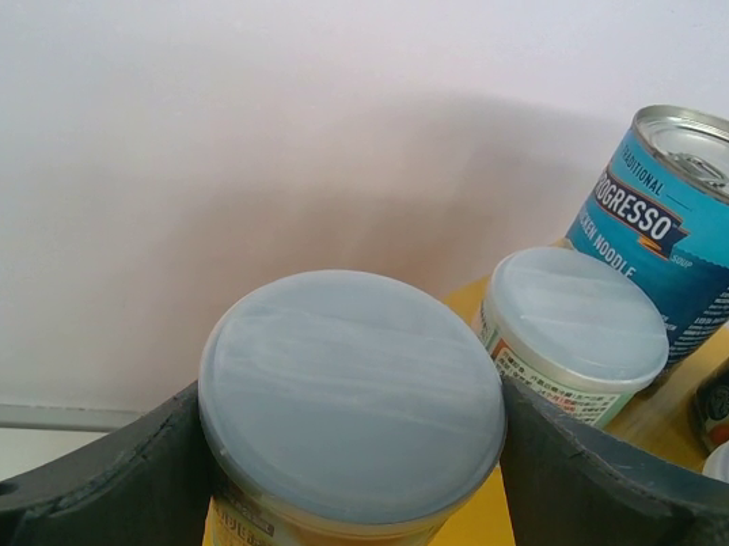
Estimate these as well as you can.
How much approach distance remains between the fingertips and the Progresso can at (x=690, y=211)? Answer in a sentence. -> Projected onto the approach axis, the distance from the fingertips to the Progresso can at (x=690, y=211) comes to 3.1 inches.
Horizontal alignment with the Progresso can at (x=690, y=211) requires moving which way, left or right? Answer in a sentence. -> To bring the tool in line with the Progresso can at (x=690, y=211), nudge it right.
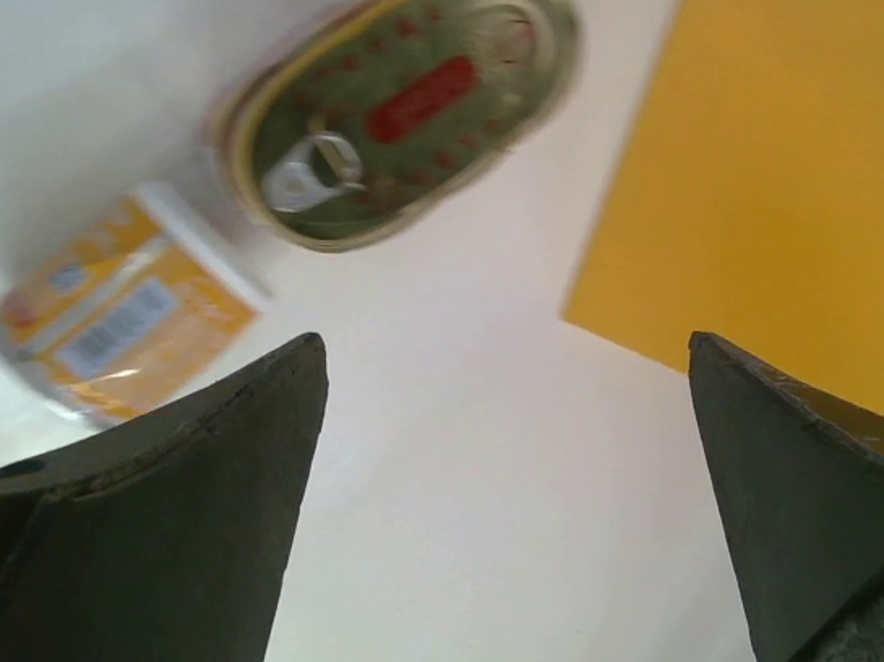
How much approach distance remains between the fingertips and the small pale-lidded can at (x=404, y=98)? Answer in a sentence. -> Projected onto the approach axis, the distance from the fingertips to the small pale-lidded can at (x=404, y=98) comes to 4.5 inches.
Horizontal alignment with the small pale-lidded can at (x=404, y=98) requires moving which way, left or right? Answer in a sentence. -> To bring the tool in line with the small pale-lidded can at (x=404, y=98), nudge it left.
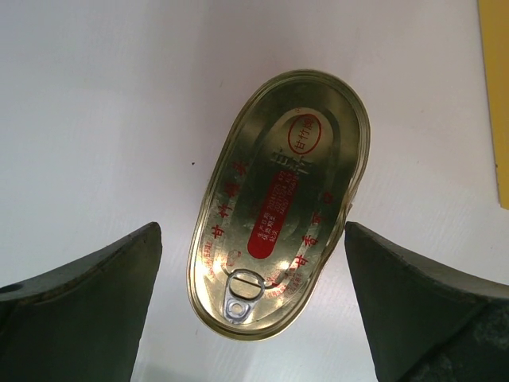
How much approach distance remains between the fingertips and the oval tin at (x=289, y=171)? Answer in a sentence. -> Projected onto the approach axis, the distance from the fingertips to the oval tin at (x=289, y=171) comes to 1.0 inches.
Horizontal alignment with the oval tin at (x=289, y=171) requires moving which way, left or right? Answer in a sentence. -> To bring the tool in line with the oval tin at (x=289, y=171), nudge it right.
